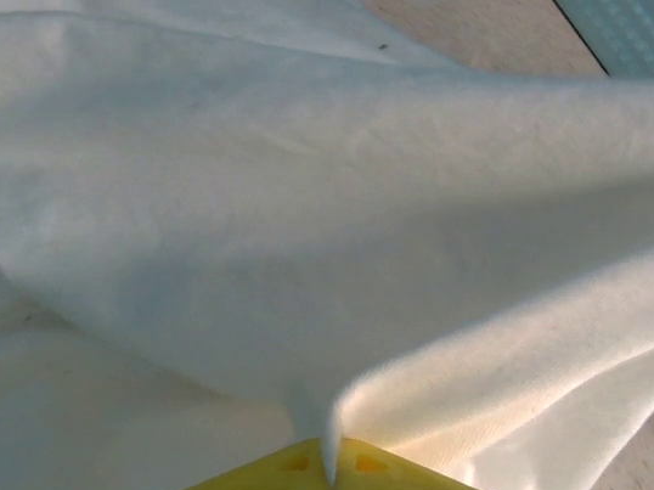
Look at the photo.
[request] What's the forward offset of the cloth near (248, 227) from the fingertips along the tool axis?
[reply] 4.0 in
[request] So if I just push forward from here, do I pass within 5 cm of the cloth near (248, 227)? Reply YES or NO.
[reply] YES
